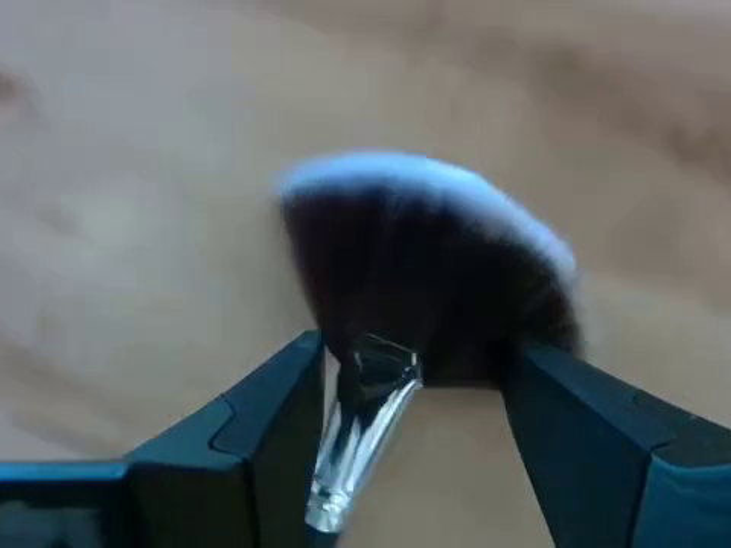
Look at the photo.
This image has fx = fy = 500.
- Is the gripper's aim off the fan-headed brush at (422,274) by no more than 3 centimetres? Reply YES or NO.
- YES
